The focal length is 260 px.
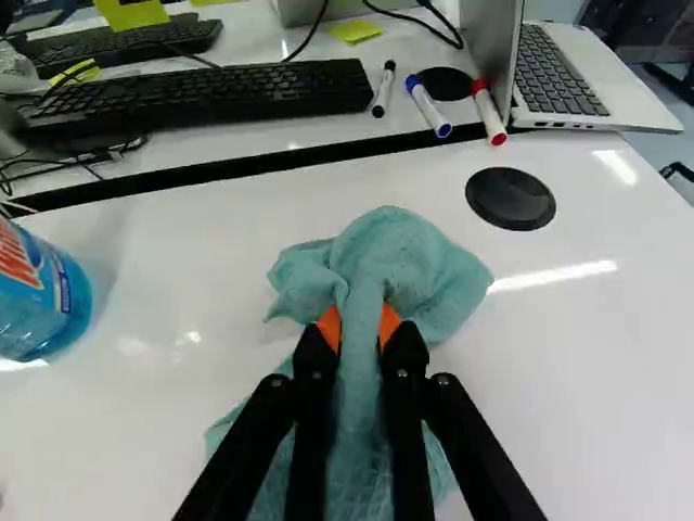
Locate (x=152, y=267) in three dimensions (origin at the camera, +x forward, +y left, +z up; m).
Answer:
(0.242, 0.191, 0.003)

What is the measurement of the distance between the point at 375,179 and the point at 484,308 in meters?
0.17

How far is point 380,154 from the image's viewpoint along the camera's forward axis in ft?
1.05

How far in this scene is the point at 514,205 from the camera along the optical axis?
0.863 ft

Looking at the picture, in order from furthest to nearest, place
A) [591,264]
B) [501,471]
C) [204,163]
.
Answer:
[204,163]
[591,264]
[501,471]

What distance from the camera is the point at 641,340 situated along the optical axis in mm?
200

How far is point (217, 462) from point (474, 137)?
15.24 inches

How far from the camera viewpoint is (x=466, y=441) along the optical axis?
0.10 metres

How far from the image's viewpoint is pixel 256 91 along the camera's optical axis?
12.61 inches

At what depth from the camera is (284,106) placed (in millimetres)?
320

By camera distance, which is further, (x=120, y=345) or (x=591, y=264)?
(x=591, y=264)

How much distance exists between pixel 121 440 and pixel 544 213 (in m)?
0.40

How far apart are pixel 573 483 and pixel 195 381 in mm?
263

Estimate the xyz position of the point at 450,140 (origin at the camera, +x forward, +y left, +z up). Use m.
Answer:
(0.325, -0.118, 0.164)

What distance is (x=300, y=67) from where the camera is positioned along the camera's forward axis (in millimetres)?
355

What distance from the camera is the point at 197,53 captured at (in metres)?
0.43

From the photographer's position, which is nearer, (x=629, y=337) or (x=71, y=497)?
(x=71, y=497)

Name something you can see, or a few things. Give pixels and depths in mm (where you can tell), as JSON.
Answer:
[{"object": "keyboard", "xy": [206, 99], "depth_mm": 313}, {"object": "open laptop", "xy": [558, 70], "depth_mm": 360}, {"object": "blue spray bottle", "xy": [38, 294]}, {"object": "bunched towel", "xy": [395, 256], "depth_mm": 172}, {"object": "white table", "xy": [163, 424], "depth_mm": 178}]
